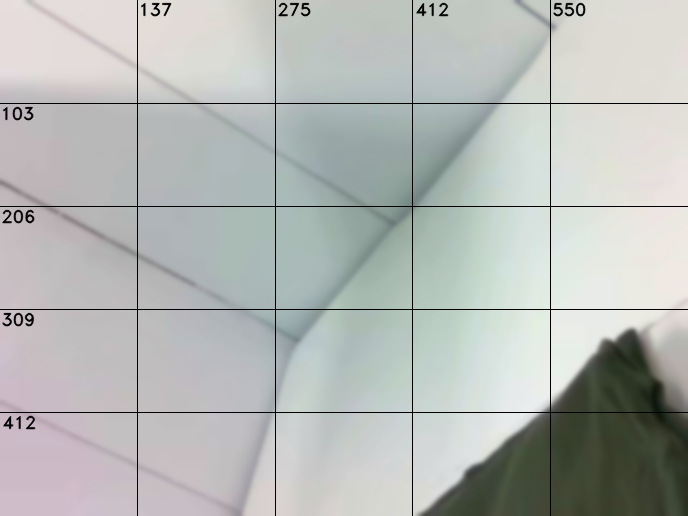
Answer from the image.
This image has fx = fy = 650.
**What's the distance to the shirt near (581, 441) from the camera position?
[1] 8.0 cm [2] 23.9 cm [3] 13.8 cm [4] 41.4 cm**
4

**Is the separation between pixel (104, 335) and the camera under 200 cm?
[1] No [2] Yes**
2

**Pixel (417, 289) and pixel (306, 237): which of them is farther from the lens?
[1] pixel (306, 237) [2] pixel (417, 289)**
1

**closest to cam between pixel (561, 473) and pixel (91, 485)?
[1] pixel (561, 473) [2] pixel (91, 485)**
1

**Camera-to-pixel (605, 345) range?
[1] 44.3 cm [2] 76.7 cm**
1

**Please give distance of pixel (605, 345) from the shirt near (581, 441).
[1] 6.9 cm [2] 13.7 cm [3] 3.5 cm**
1

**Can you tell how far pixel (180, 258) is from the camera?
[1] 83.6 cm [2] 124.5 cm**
2

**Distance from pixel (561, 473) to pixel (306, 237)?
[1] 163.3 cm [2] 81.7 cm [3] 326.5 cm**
2

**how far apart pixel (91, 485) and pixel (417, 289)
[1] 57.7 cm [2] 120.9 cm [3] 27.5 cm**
1

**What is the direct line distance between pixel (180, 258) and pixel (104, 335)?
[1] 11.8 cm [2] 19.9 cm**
2

